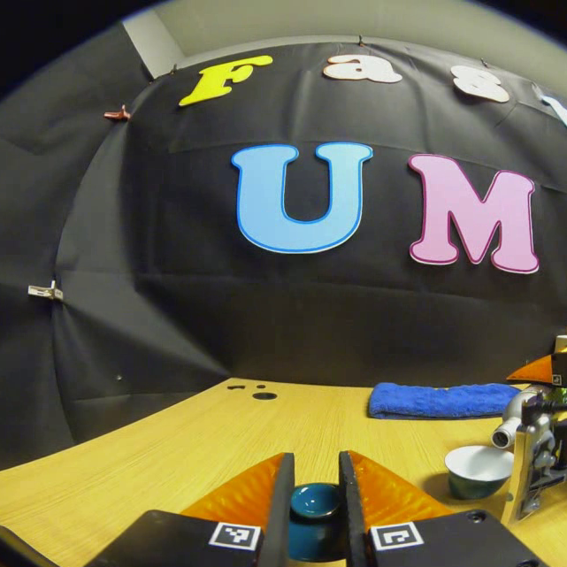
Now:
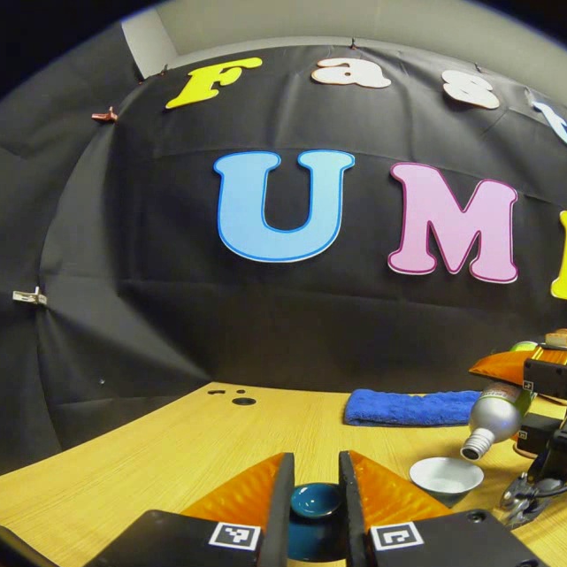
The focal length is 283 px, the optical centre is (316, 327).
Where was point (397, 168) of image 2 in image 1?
[415, 159]
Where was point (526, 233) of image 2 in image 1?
[545, 223]
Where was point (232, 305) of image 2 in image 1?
[252, 298]
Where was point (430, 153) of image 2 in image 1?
[446, 145]
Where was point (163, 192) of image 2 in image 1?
[180, 186]
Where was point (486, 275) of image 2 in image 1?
[508, 265]
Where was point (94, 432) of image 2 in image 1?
[109, 429]
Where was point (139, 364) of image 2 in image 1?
[157, 360]
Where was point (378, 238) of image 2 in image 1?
[399, 228]
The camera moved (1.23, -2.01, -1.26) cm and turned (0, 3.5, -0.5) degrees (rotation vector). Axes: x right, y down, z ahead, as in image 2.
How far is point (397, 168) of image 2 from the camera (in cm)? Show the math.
Match in image 1: (415, 159)
Lens distortion: too large to triangulate
Estimated depth ≈ 58.7 cm
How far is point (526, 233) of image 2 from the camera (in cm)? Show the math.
Match in image 1: (545, 223)
Lens distortion: too large to triangulate
Estimated depth ≈ 60.1 cm
